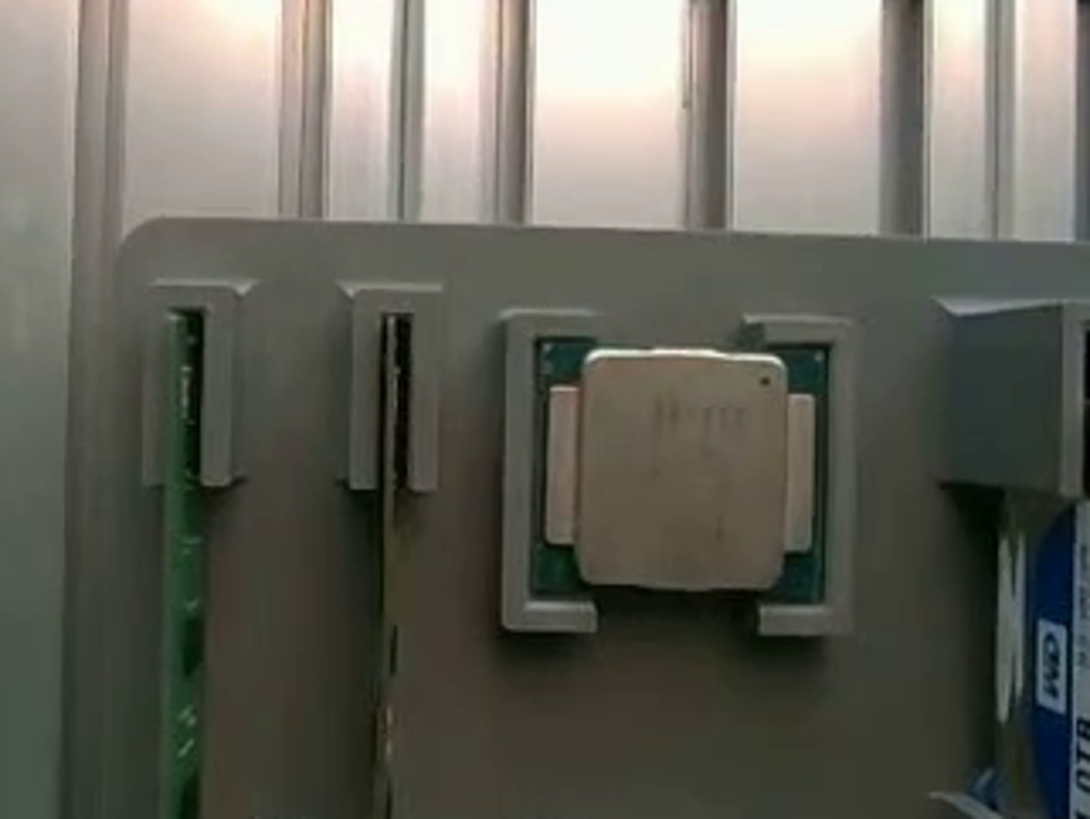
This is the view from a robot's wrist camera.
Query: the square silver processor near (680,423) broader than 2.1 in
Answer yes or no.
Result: No
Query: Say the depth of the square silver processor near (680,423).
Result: 24.2 cm
